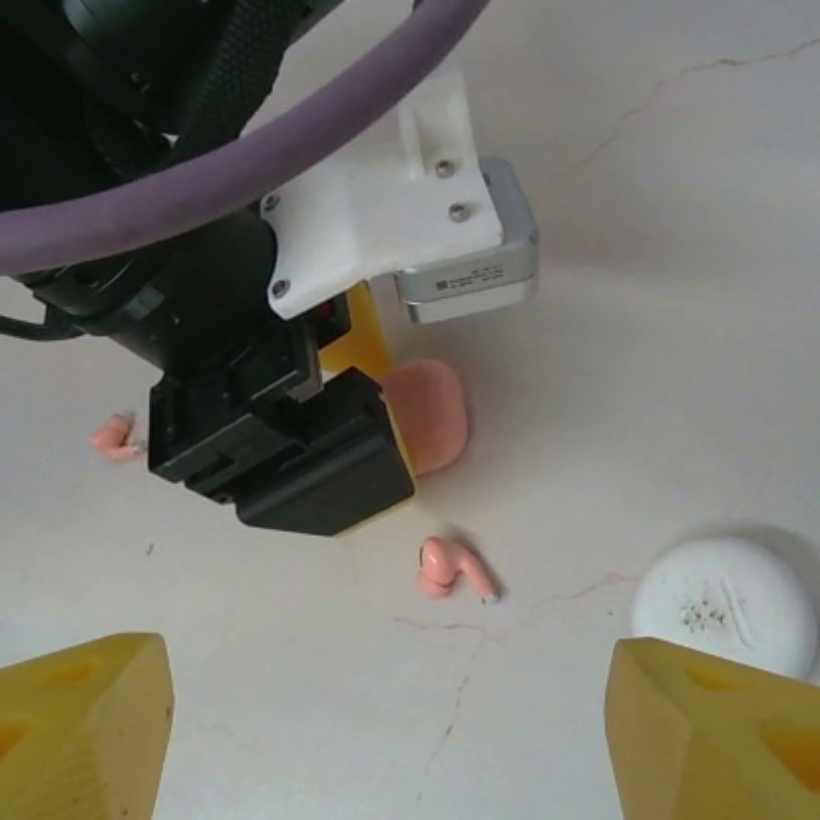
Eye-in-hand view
(1) Suppose two copies of the white round disc slid sideways at the same speed in opposite directions. Which way, right or left, is the one that exits the photo last going? Return JSON.
Solution: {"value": "left"}
(2) From the camera's view, which side of the white round disc, left or right, is farther from the gripper? Return JSON.
Solution: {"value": "right"}
